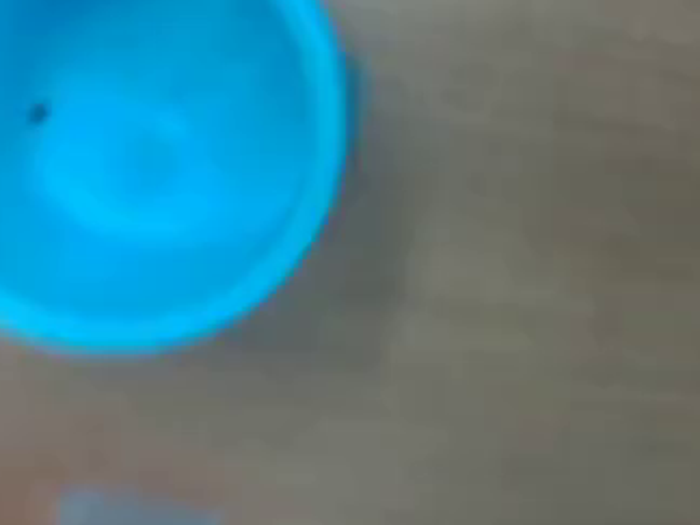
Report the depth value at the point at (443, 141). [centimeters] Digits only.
32.8
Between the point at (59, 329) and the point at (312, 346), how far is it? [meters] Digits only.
0.087
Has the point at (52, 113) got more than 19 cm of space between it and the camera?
Yes
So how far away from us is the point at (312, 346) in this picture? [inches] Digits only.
13.6
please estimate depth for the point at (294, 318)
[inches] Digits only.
13.5
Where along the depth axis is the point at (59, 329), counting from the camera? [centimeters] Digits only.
27.2
